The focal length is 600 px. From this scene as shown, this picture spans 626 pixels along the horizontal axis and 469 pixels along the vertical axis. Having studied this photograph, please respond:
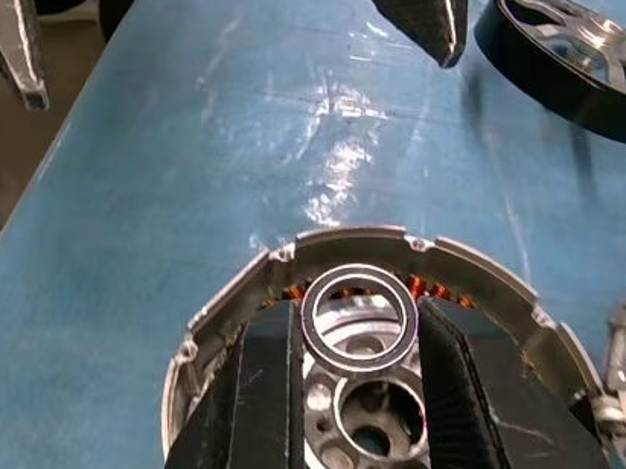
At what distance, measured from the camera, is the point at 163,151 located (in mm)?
196

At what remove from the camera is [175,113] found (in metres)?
0.207

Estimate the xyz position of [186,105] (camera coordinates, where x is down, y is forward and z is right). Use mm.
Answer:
(-45, 210, -44)

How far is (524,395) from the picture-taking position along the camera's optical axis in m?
0.071

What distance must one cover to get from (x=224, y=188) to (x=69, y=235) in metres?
0.049

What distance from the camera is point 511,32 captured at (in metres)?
0.206

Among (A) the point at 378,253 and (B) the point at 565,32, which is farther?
(B) the point at 565,32

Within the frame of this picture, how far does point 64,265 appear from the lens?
16.6 cm

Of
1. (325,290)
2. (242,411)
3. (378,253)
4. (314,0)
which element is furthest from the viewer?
(314,0)

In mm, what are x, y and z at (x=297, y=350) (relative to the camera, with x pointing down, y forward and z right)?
(17, 86, -2)

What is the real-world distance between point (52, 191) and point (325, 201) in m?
0.084

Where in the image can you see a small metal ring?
[358, 311]

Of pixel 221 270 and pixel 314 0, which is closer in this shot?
pixel 221 270

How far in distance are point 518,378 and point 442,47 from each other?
2.62 inches

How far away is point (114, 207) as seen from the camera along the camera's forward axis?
18.0 centimetres

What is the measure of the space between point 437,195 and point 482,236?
0.020 metres

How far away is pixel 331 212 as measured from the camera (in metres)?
0.189

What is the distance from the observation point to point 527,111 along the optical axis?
0.745 ft
